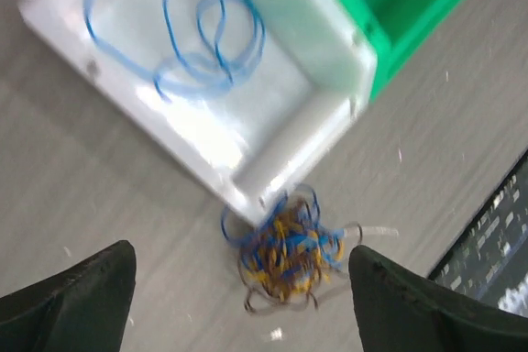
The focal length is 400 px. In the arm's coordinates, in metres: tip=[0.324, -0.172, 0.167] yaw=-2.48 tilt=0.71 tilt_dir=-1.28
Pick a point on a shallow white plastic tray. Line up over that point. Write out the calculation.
Shallow white plastic tray: pixel (251, 137)
Where the gripper would land: (182, 183)
Gap right in the picture ≈ 0.052 m
Gap up in the picture ≈ 0.033 m
Picture right, in the arm's axes = (cos(yaw), sin(yaw)) = (cos(-2.48), sin(-2.48)) = (-0.789, -0.614)
Picture up, in the arm's axes = (-sin(yaw), cos(yaw)) = (0.614, -0.789)
Move = gap right × picture right + gap up × picture up = 0.052 × (-0.789, -0.614) + 0.033 × (0.614, -0.789) = (-0.021, -0.058) m
Goal = tip + move = (0.324, -0.172) + (-0.021, -0.058) = (0.303, -0.230) m
Distance to move = √((-0.021)² + (-0.058)²) = 0.062 m
Lined up before the move (within 0.02 m)? 0.062 ≥ 0.02, so no
